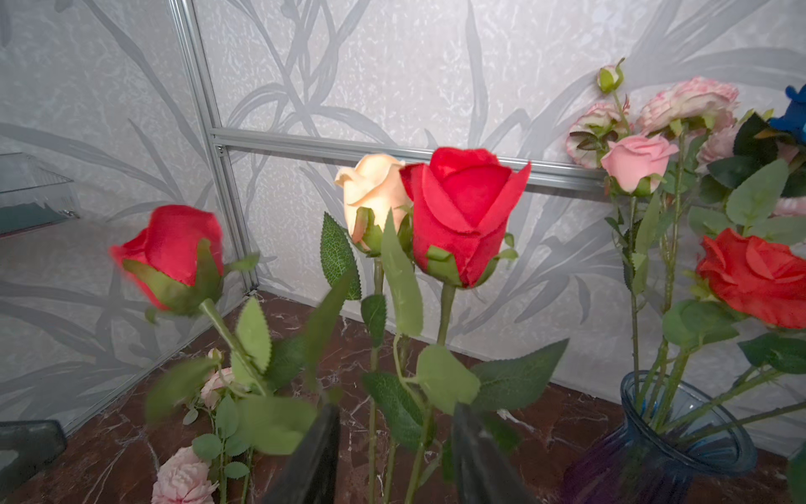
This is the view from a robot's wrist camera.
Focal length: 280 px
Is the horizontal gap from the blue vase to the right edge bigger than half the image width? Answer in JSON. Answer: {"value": "no"}
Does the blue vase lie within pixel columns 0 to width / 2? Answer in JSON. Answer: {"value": "no"}
